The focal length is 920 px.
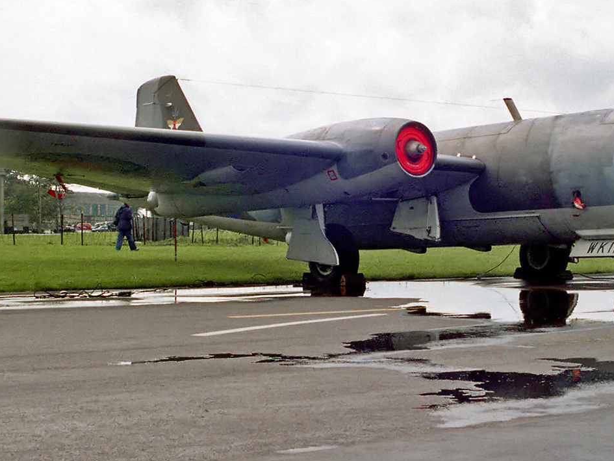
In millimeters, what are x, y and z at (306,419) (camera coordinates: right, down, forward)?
(-2, 1152, 5644)

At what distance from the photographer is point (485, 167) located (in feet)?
60.1

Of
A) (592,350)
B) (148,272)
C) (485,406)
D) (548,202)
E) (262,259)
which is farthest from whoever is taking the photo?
(262,259)

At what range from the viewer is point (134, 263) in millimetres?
25329

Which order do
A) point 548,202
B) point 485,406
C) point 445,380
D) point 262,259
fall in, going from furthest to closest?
point 262,259
point 548,202
point 445,380
point 485,406

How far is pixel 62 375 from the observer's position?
25.1 feet

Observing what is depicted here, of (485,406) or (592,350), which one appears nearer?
(485,406)

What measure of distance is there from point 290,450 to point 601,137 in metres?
13.2

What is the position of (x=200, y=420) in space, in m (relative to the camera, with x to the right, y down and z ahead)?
(-0.65, 1.16, 5.70)

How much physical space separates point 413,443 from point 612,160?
12.5 meters

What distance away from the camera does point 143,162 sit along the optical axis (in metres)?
18.0

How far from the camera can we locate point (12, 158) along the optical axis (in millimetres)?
17834

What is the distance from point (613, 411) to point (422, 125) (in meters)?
11.8

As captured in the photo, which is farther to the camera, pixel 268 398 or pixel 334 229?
pixel 334 229

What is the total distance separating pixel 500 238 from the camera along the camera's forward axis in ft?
60.3

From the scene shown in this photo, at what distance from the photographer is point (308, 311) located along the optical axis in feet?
44.8

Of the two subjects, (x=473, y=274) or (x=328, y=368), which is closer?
(x=328, y=368)

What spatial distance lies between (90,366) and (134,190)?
13343 mm

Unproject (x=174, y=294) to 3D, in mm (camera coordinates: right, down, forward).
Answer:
(-2631, 1285, 18666)

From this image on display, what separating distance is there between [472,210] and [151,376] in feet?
39.0

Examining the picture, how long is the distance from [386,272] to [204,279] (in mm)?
5377

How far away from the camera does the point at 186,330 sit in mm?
11232

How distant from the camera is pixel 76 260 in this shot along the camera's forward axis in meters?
25.9
